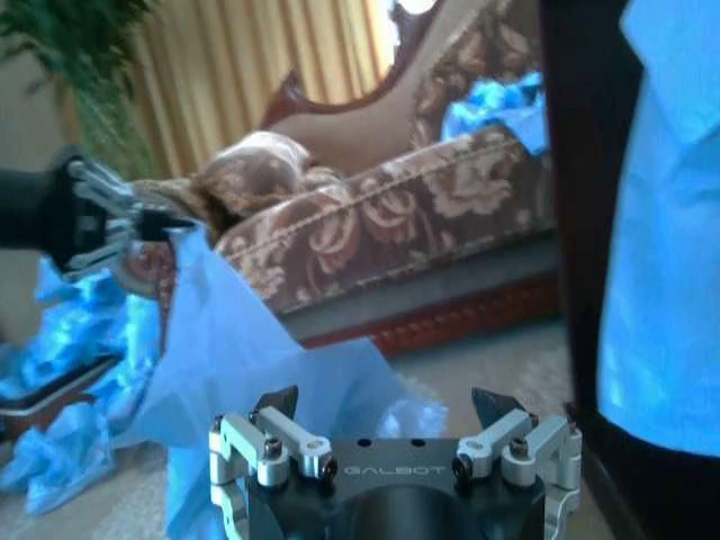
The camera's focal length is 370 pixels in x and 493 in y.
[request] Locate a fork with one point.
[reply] I don't see any fork in this image.
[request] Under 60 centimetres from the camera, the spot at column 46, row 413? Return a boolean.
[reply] False
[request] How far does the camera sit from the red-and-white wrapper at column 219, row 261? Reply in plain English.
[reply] I'd need a view that shows the red-and-white wrapper, and this one doesn't.
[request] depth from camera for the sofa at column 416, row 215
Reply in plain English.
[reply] About 92 centimetres from the camera.
